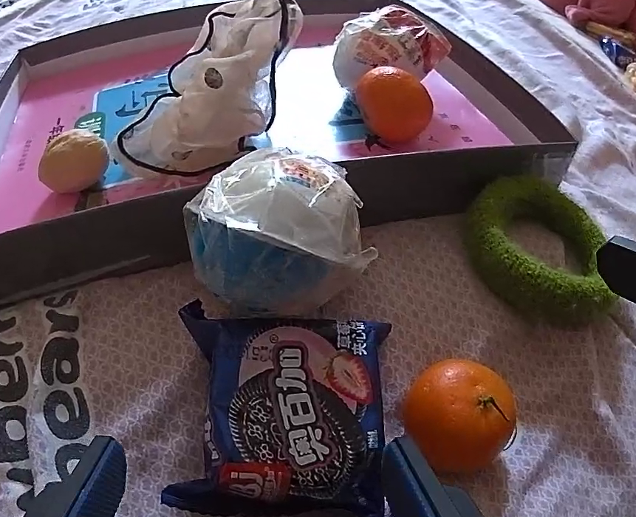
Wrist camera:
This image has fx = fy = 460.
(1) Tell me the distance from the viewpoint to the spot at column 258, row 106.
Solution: 173 millimetres
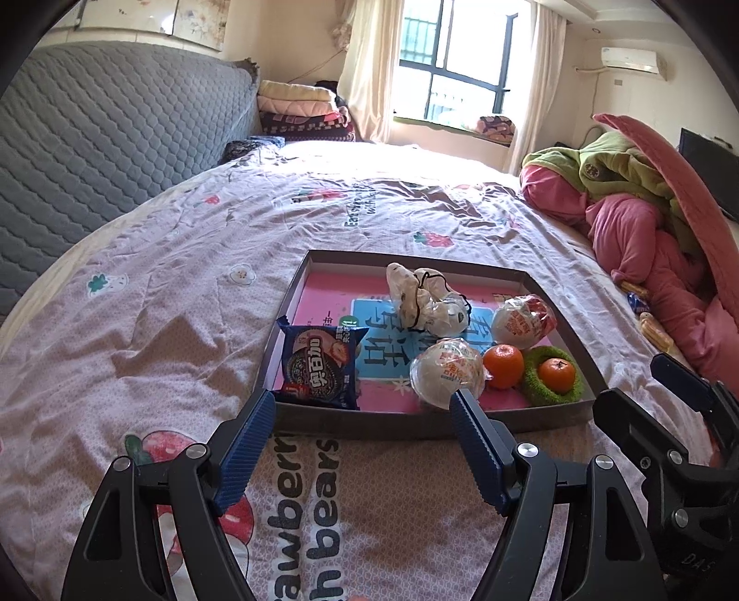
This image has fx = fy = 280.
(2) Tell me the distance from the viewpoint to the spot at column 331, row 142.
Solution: 1401 millimetres
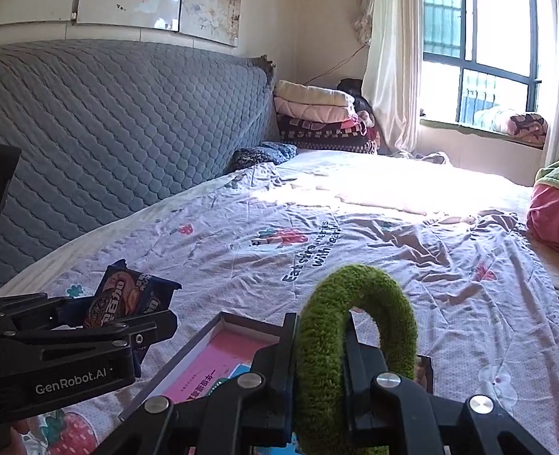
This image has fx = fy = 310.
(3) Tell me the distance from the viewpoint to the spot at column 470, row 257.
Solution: 574 millimetres
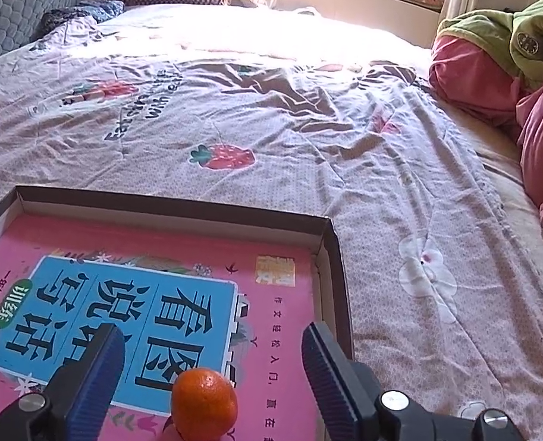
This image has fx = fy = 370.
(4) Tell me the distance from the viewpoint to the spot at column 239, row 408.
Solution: 194 millimetres
